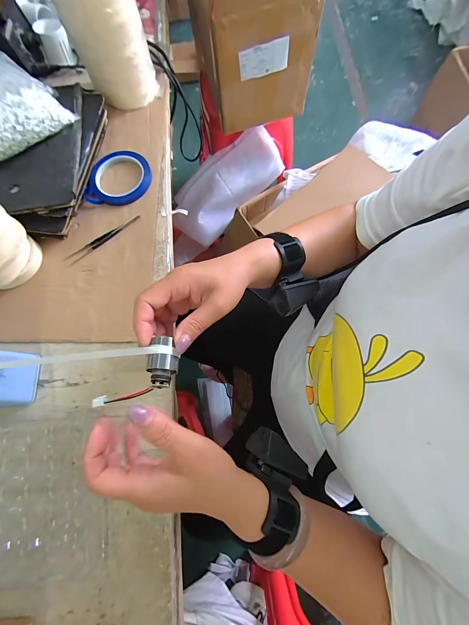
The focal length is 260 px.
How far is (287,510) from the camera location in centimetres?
21.6

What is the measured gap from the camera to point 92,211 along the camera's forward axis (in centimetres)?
42.7

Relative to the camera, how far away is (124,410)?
0.331 metres

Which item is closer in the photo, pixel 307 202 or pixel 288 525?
pixel 288 525

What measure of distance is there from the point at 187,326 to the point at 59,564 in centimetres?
31.5

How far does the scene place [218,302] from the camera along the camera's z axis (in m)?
0.244

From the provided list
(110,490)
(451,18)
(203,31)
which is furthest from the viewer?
(451,18)

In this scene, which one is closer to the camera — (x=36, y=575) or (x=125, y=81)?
(x=36, y=575)

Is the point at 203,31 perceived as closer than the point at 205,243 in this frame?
Yes

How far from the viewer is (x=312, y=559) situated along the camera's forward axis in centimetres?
21.6

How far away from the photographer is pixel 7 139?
37.2 cm

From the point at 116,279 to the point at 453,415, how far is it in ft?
1.334

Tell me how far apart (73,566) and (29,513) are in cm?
8.1

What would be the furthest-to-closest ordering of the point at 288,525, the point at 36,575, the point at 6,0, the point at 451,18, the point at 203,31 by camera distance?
1. the point at 451,18
2. the point at 203,31
3. the point at 6,0
4. the point at 36,575
5. the point at 288,525

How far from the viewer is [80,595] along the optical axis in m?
0.269

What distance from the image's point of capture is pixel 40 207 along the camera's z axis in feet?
1.224

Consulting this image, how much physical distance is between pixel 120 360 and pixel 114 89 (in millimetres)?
463

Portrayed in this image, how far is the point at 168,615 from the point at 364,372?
1.111 feet

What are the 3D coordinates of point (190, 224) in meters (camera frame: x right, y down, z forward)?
(-0.167, -0.317, 0.974)

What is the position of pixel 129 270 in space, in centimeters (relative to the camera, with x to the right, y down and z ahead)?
(-16.2, -6.2, 39.5)

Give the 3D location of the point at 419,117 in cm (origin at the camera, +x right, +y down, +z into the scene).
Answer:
(79.0, -83.2, 122.6)

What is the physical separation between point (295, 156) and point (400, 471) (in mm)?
1506

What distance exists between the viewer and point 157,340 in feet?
0.741
